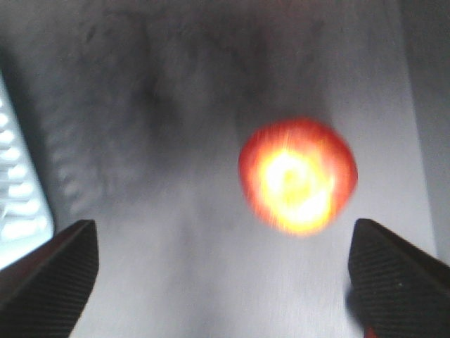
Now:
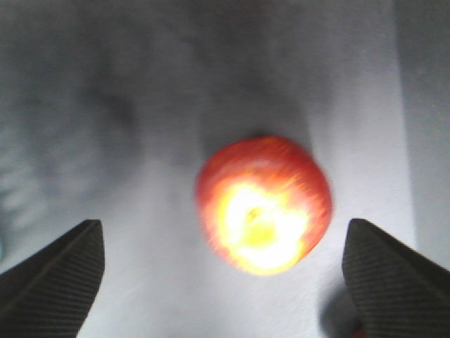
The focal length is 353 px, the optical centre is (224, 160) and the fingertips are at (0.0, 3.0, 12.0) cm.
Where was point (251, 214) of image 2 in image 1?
[288, 176]
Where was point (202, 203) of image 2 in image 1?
[245, 169]
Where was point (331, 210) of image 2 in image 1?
[355, 178]
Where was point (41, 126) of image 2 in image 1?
[98, 123]
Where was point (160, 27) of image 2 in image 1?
[205, 39]
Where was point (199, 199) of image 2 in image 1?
[243, 166]
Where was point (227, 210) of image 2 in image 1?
[267, 171]
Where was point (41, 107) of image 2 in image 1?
[99, 107]
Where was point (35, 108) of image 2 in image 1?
[93, 108]
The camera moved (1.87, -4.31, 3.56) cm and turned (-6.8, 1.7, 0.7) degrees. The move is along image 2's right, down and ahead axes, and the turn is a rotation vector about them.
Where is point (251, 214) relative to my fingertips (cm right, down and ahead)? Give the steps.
In image 1: (288, 176)
Lens distortion: small
Corrected for the turn = (288, 176) rotated by (6.8, -1.7, -0.7) degrees = (277, 133)
Parallax in y = 133 − 214 = -81 px
Pixels from centre = 133 − 160 = -27 px
Depth = (focal length × move down − pixels from centre × move ahead) ÷ parallax = (353 × (-4.31) − (-27) × 3.56) ÷ (-81) = (-1521.43 − (-96.12)) ÷ (-81) = -1425.31 ÷ (-81) = 17.6 cm
Right of the camera = (x − centre x) × depth ÷ focal length = (251 − 224) × 17.6 ÷ 353 = 1.3 cm
Down from the camera = (y − centre y) × depth ÷ focal length = (214 − 160) × 17.6 ÷ 353 = 2.7 cm
Offset = (right, down, depth) − fingertips = (1.3, 2.7, 17.6) − (0.0, 3.0, 12.0) = (1.3, -0.3, 5.6) cm
Between the fingers? no
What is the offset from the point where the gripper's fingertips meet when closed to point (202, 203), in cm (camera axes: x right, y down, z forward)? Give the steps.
In image 1: (245, 169)
Lens distortion: small
Corrected for the turn = (245, 169) rotated by (6.8, -1.7, -0.7) degrees = (234, 127)
Parallax in y = 127 − 203 = -76 px
Pixels from centre = 127 − 160 = -33 px
Depth = (focal length × move down − pixels from centre × move ahead) ÷ parallax = (353 × (-4.31) − (-33) × 3.56) ÷ (-76) = (-1521.43 − (-117.48)) ÷ (-76) = -1403.95 ÷ (-76) = 18.5 cm
Right of the camera = (x − centre x) × depth ÷ focal length = (202 − 224) × 18.5 ÷ 353 = -1.2 cm
Down from the camera = (y − centre y) × depth ÷ focal length = (203 − 160) × 18.5 ÷ 353 = 2.3 cm
Offset = (right, down, depth) − fingertips = (-1.2, 2.3, 18.5) − (0.0, 3.0, 12.0) = (-1.2, -0.7, 6.5) cm
Between the fingers? no
